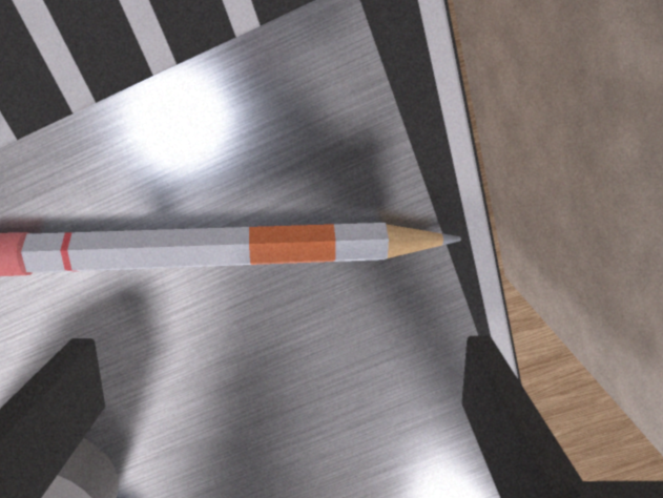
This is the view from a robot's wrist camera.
> I'd like to know the distance between the pencil located at (206, 247) and point (297, 349). No need to be exact.
45 mm.
> depth from camera for the pencil located at (206, 247)
No need to be exact.
122 mm.
> Is point (366, 263) out past 98 mm from the camera?
Yes.
